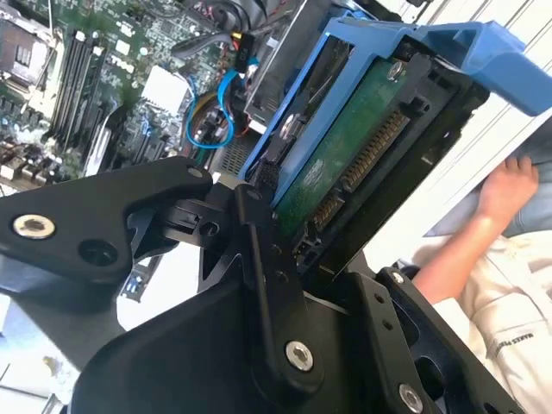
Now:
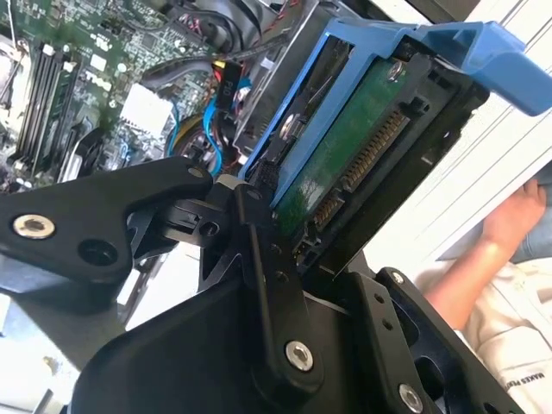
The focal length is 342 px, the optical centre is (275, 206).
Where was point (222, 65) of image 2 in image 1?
[239, 36]
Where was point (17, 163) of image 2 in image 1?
[51, 140]
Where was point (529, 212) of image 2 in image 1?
[522, 189]
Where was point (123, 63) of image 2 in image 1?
[145, 47]
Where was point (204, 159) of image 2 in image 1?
[216, 134]
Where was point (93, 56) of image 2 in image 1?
[118, 41]
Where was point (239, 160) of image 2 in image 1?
[249, 126]
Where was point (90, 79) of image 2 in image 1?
[115, 63]
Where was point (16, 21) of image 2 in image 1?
[53, 11]
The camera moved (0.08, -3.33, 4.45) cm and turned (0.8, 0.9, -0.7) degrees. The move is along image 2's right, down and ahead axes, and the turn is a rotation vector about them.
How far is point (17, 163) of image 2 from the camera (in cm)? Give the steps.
In image 1: (51, 140)
Lens distortion: small
Corrected for the turn = (51, 140) rotated by (-0.8, -0.9, 0.7) degrees = (45, 141)
Disparity in x = 45 − 17 = 28 px
Pixels from centre = 45 − 275 = -230 px
Depth = (focal length × move right − pixels from centre × move ahead) / disparity = (342 × 0.08 − (-230) × 4.45) / 28 = (27.36 − (-1023.5)) / 28 = 1050.86 / 28 = 37.5 cm
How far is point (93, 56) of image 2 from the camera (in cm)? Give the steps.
In image 1: (118, 41)
Lens distortion: small
Corrected for the turn = (118, 41) rotated by (-0.8, -0.9, 0.7) degrees = (115, 44)
Disparity in x = 115 − 93 = 22 px
Pixels from centre = 115 − 275 = -160 px
Depth = (focal length × move right − pixels from centre × move ahead) / disparity = (342 × 0.08 − (-160) × 4.45) / 22 = (27.36 − (-712)) / 22 = 739.36 / 22 = 33.6 cm
